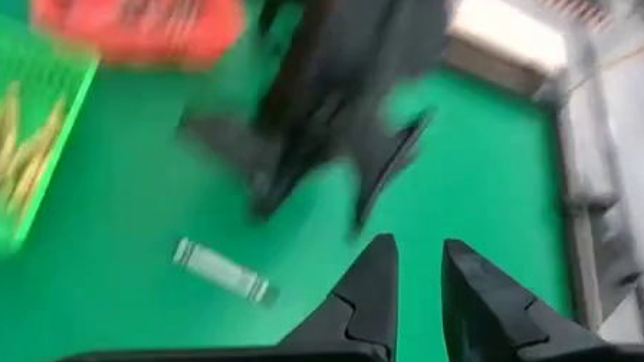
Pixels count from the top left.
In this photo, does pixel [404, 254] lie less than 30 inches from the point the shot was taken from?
Yes.
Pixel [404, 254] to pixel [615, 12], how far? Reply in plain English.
As the crow flies, pixel [404, 254] to pixel [615, 12] is 118.8 inches.
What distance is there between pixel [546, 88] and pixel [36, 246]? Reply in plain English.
The distance of pixel [546, 88] from pixel [36, 246] is about 24.2 inches.
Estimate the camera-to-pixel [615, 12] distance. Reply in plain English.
The range from the camera to pixel [615, 12] is 105.3 inches.
